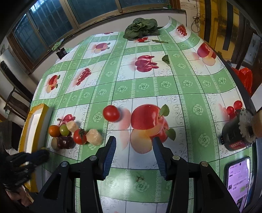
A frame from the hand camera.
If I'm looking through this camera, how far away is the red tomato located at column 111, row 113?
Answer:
17.3 cm.
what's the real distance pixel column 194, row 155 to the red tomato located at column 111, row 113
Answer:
15.7 cm.
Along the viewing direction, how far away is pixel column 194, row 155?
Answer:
12.8 cm.
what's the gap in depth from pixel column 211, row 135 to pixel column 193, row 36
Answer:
9.6 cm.
